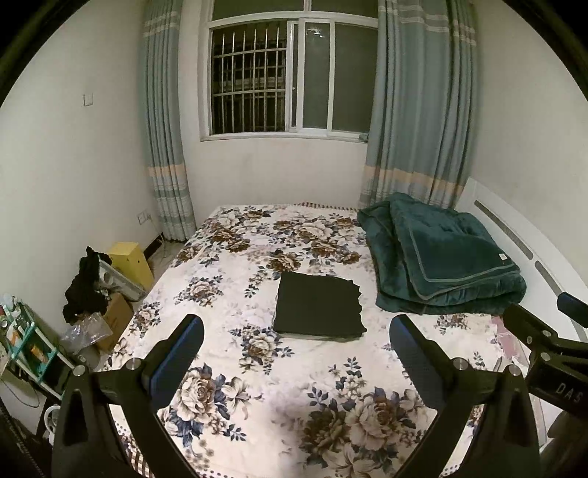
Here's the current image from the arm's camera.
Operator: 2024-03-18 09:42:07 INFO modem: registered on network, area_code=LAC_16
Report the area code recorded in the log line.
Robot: LAC_16
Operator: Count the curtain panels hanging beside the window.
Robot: There are two curtain panels.
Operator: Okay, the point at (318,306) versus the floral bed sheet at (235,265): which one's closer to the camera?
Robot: point at (318,306)
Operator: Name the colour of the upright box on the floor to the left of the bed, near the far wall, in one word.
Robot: Yellow
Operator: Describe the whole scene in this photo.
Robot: A bed with a floral sheet stands below a window in a white-walled bedroom, with a dark square item in the middle and a thick folded blanket on the right. Curtains hang beside the window, and assorted items are piled on the floor to the left. Black gripper arms reach in from the bottom of the view.
